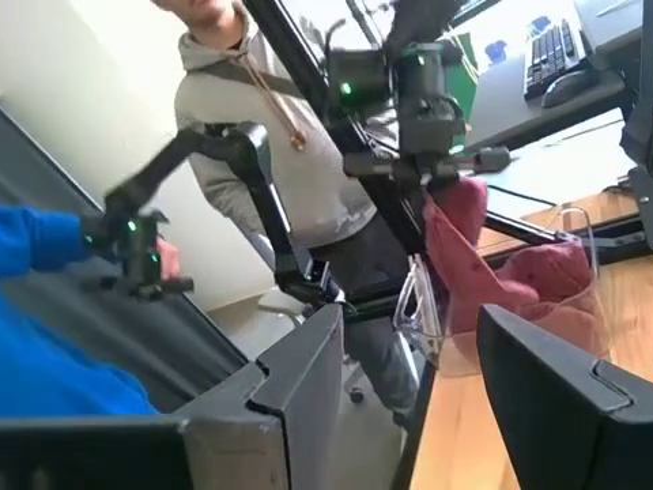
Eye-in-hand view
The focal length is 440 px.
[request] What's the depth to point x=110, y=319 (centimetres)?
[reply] 207.9 cm.
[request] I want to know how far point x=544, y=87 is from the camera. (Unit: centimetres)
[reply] Estimated at 99.0 cm.
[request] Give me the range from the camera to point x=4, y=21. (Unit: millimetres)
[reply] It's 2379 mm away.
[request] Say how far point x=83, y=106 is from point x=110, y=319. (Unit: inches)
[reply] Roughly 50.5 in.
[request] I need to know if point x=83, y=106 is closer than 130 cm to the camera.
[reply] no
